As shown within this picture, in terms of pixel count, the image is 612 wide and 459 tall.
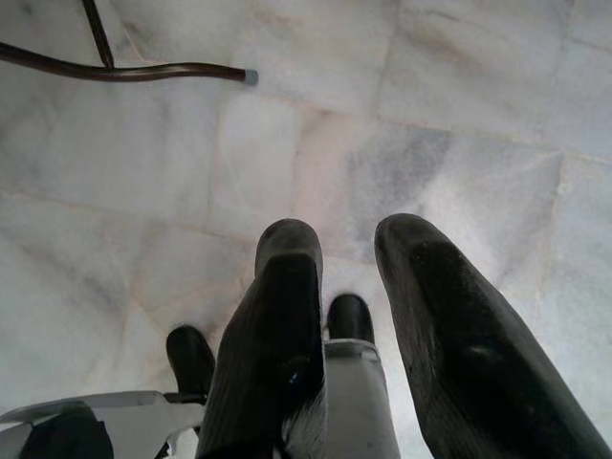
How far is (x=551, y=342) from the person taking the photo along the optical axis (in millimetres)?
623

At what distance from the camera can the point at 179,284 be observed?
676mm

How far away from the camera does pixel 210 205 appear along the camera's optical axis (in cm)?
68.6

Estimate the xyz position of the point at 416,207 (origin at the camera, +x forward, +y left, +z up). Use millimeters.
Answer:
(657, -185, 32)

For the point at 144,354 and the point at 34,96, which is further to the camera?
the point at 34,96

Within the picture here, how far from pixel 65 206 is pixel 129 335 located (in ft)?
0.890

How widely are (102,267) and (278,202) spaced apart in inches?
13.38

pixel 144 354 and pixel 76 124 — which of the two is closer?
pixel 144 354

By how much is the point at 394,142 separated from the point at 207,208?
0.349 m

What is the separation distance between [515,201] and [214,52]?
0.598 metres

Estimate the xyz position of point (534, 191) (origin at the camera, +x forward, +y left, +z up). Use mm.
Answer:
(643, -379, 57)

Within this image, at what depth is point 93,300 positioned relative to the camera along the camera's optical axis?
0.688 meters

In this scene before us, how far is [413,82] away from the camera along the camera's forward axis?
2.222ft

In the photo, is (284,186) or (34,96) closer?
(284,186)

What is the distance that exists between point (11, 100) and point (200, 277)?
572mm

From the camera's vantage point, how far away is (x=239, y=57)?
2.328ft

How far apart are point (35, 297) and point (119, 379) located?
0.714ft

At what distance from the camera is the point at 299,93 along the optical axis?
27.27 inches

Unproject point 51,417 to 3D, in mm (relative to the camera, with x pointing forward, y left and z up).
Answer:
(301, 201, -150)

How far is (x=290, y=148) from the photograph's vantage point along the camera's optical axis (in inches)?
26.93

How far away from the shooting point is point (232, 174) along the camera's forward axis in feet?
2.258
